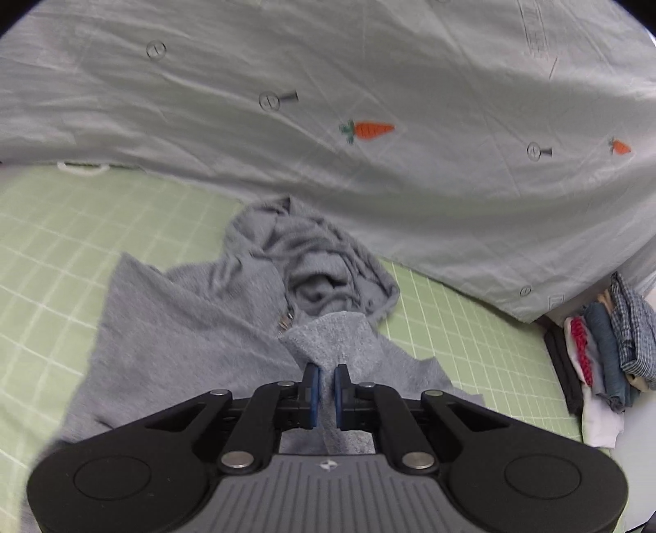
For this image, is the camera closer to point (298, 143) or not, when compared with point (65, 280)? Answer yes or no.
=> No
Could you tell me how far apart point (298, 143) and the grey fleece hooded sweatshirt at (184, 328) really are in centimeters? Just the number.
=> 29.6
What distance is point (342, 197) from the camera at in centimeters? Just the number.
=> 44.7
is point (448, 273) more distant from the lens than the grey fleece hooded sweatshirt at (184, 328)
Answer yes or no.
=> Yes
